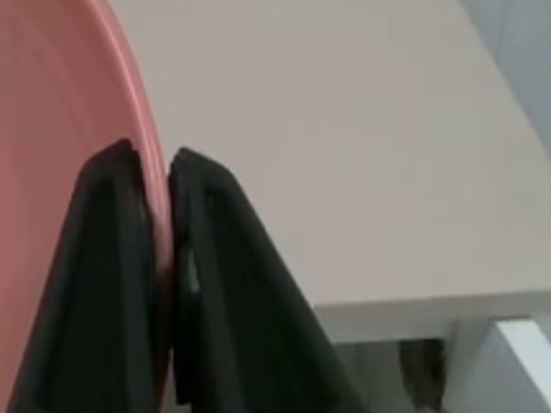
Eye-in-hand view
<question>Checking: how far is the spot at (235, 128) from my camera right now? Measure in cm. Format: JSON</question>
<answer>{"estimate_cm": 53.3}</answer>
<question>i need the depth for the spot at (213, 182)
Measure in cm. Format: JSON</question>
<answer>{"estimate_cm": 11.2}</answer>
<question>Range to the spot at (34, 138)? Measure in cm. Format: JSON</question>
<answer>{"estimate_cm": 14.2}</answer>
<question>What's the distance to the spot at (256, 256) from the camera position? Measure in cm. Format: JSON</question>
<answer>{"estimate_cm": 10.1}</answer>
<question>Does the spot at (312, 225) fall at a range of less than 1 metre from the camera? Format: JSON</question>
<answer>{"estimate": true}</answer>
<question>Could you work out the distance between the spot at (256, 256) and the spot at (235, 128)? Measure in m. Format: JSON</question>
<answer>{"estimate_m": 0.436}</answer>
